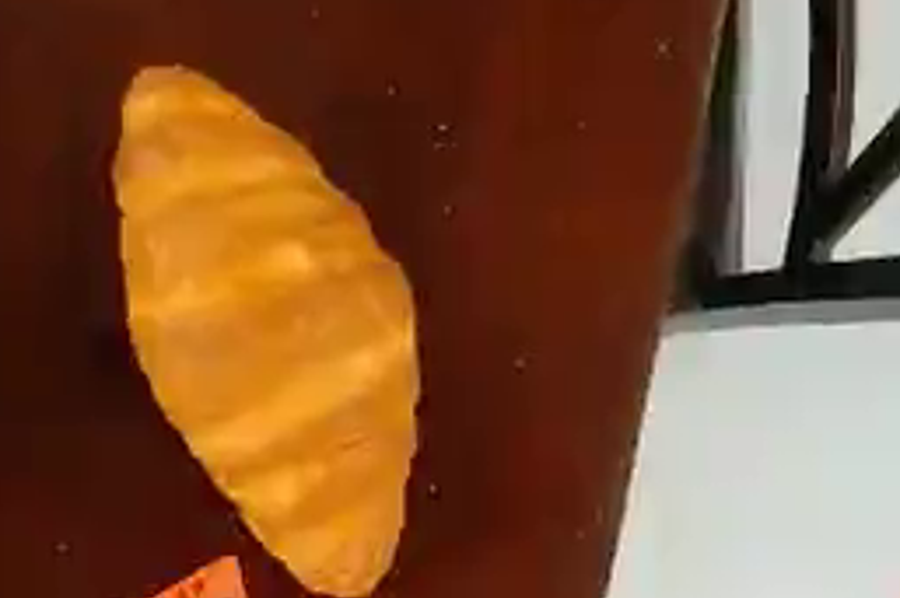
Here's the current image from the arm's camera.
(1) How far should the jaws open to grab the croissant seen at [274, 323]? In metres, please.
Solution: 0.065 metres
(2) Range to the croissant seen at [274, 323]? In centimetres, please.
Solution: 19.8 centimetres
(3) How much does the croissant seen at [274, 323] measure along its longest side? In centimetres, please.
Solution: 12.5 centimetres
